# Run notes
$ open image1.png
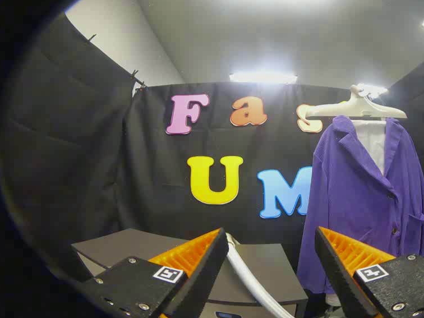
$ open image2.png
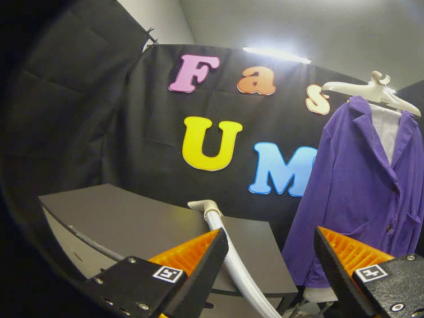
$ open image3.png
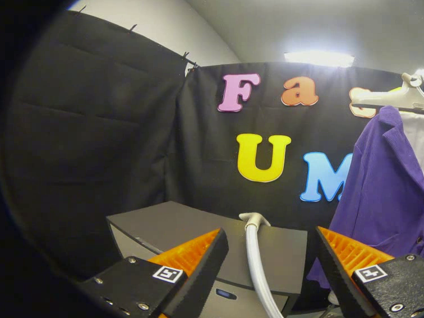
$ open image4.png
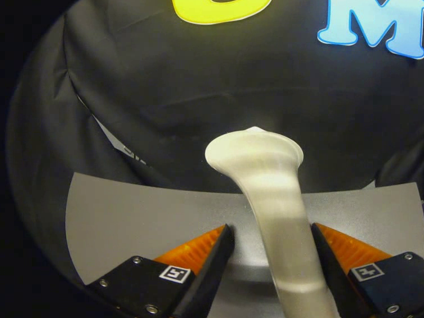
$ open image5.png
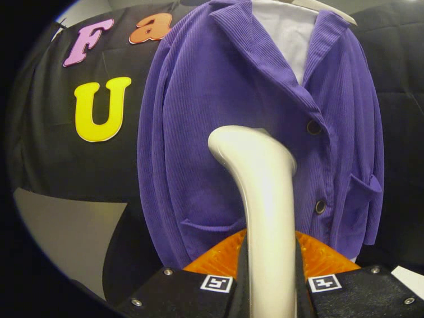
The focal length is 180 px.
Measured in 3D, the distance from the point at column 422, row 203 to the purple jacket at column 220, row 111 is seventy-four centimetres.
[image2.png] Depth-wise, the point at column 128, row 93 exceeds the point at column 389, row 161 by seventy-one centimetres.
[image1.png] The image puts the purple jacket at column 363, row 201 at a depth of thirty-three centimetres.
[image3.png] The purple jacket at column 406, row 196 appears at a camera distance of twenty-three centimetres.
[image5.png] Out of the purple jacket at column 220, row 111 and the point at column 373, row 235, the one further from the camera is the point at column 373, row 235.
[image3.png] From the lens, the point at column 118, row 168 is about ninety-six centimetres away.
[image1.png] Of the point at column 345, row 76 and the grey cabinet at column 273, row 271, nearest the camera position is the grey cabinet at column 273, row 271.
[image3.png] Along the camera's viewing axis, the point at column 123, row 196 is ninety-seven centimetres out.
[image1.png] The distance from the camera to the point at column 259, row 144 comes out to one hundred three centimetres.
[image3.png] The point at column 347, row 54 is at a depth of one hundred sixty-eight centimetres.
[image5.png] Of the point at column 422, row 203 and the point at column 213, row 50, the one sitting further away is the point at column 422, row 203.
